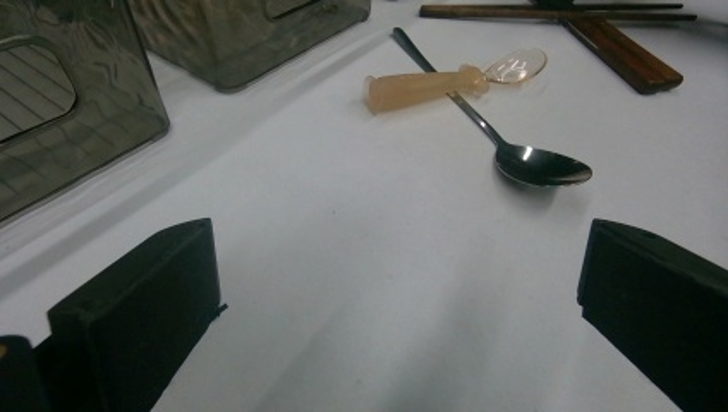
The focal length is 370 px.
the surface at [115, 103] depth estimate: 16.0 cm
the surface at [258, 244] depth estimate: 15.4 cm
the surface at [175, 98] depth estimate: 20.9 cm
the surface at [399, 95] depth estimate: 21.6 cm
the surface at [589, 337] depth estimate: 14.2 cm
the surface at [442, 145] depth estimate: 20.6 cm
